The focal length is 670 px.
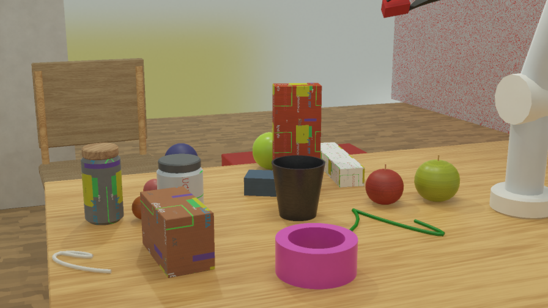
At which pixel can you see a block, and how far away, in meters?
[395,8], 1.391 meters

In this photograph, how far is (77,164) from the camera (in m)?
2.591

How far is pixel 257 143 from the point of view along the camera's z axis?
1.347m

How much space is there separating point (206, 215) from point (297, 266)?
137 millimetres

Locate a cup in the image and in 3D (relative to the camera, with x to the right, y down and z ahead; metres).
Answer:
[298, 186], at (0.038, 0.051, 1.054)

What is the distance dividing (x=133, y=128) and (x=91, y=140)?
172mm

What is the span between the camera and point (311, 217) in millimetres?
1086

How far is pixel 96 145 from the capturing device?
3.485 feet

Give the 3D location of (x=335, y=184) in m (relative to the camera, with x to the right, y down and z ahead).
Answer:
(0.117, 0.058, 1.273)

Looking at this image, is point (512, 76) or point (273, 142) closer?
point (512, 76)

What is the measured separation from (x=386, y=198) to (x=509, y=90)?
10.46 inches

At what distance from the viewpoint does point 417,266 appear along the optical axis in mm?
912

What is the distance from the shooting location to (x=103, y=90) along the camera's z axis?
8.588ft

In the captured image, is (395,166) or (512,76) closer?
(512,76)

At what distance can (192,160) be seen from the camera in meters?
1.074

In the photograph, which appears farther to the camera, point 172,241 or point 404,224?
point 404,224

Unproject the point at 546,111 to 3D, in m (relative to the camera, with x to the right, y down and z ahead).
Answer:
(0.430, -0.067, 1.055)

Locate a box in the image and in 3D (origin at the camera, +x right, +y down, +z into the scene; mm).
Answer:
[296,119], at (43, -65, 1259)

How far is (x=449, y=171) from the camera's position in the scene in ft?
3.746

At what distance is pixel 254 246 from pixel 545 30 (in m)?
0.546
